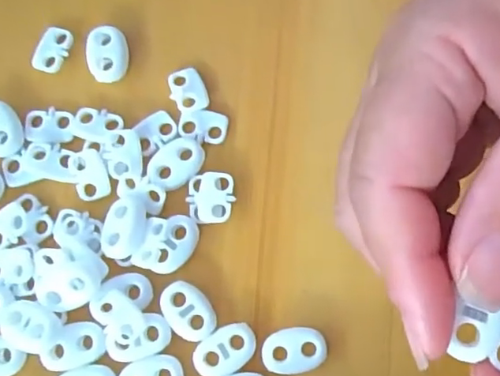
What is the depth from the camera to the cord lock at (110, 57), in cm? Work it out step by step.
Edge pixels: (107, 25), (107, 83)
Physical size across the line of sight ≈ 2.2 cm
Apparent size = 83 - 25 = 58 px
Focal length ≈ 550 px
Distance = focal length · physical size / apparent size = 550 · 2.2 / 58 = 20.9 cm
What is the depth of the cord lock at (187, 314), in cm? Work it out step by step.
Edge pixels: (170, 284), (205, 338)
Physical size across the line of sight ≈ 2.3 cm
Apparent size = √((205 - 170)² + (338 - 284)²) = 64 px
Distance = focal length · physical size / apparent size = 550 · 2.3 / 64 = 19.8 cm
